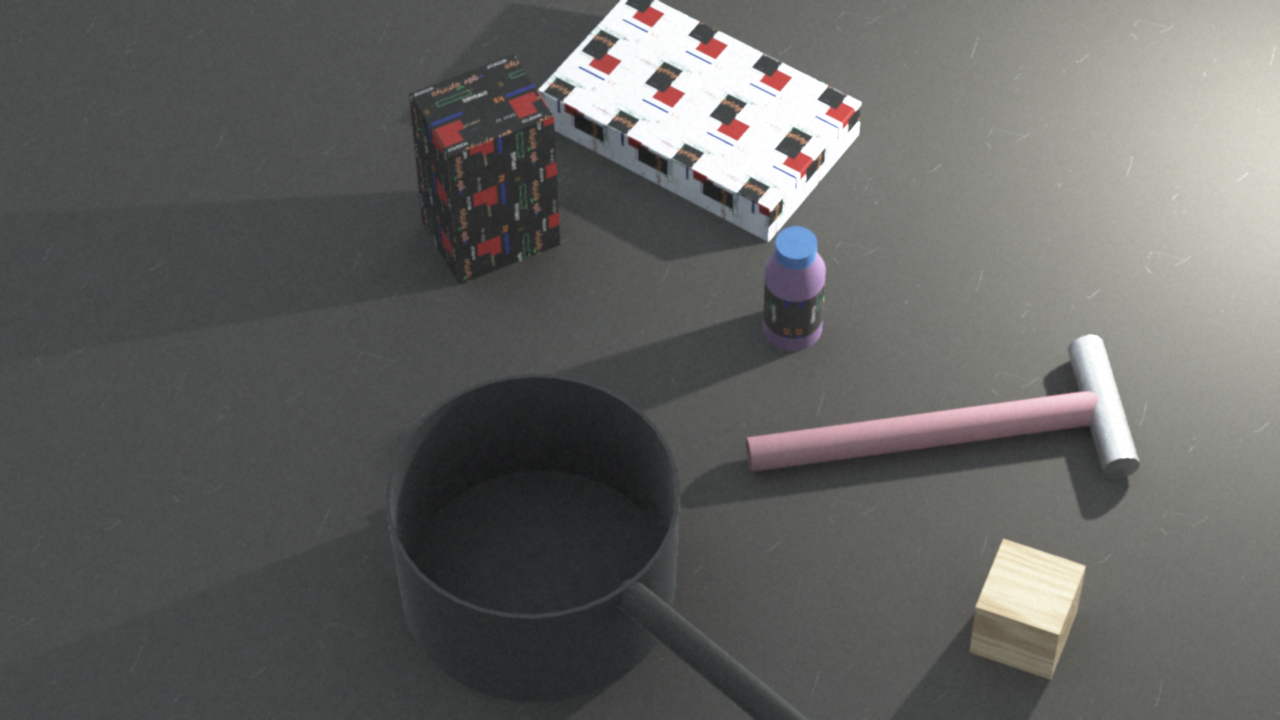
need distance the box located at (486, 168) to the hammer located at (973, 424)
about 0.40 metres

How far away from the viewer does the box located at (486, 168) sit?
about 2.36 metres

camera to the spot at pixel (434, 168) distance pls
about 2.38 metres

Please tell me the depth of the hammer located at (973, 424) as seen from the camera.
about 2.34 metres

